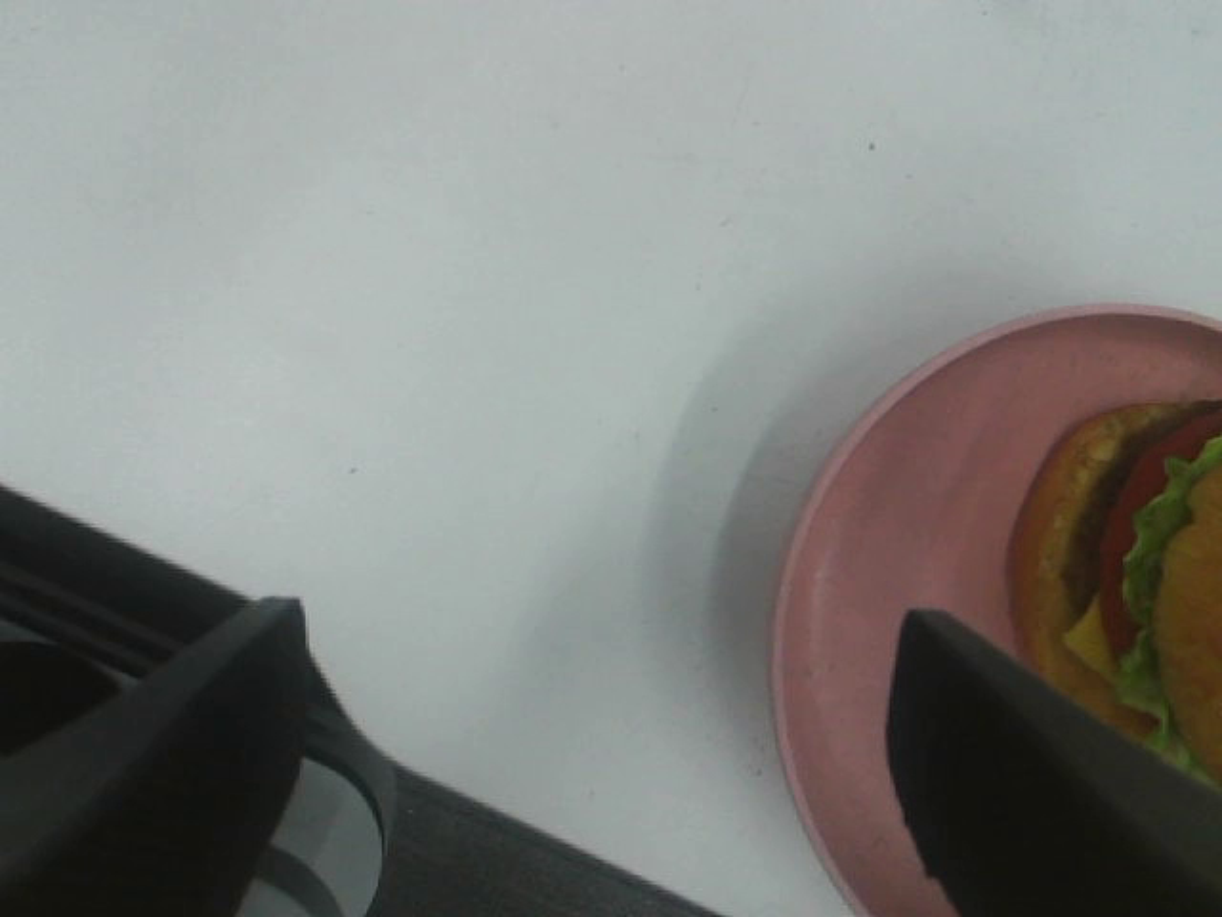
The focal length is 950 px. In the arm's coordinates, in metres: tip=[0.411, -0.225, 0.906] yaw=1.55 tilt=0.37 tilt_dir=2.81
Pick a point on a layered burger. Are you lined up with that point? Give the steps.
Layered burger: at (1146, 575)
Going straight down, the gripper lands at: (533, 527)
Error right in the picture ≈ 0.135 m
Error up in the picture ≈ -0.003 m
Picture right, in the arm's axes = (cos(yaw), sin(yaw)) = (cos(1.55), sin(1.55)) = (0.021, 1.000)
Picture up, in the arm's axes = (-sin(yaw), cos(yaw)) = (-1.000, 0.021)
Move = error right × picture right + error up × picture up = 0.135 × (0.021, 1.000) + (-0.003) × (-1.000, 0.021) = (0.006, 0.135) m
Goal = tip + move = (0.411, -0.225) + (0.006, 0.135) = (0.417, -0.090) m
Distance to move = √(0.006² + 0.135²) = 0.135 m
Lined up (within 0.02 m)? 0.135 ≥ 0.02, so no
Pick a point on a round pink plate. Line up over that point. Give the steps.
Round pink plate: at (898, 554)
Going straight down, the gripper lands at: (533, 527)
Error right in the picture ≈ 0.106 m
Error up in the picture ≈ -0.008 m
Picture right, in the arm's axes = (cos(yaw), sin(yaw)) = (cos(1.55), sin(1.55)) = (0.021, 1.000)
Picture up, in the arm's axes = (-sin(yaw), cos(yaw)) = (-1.000, 0.021)
Move = error right × picture right + error up × picture up = 0.106 × (0.021, 1.000) + (-0.008) × (-1.000, 0.021) = (0.010, 0.106) m
Goal = tip + move = (0.411, -0.225) + (0.010, 0.106) = (0.421, -0.119) m
Distance to move = √(0.010² + 0.106²) = 0.106 m
Already lined up (within 0.02 m)? 0.106 ≥ 0.02, so no
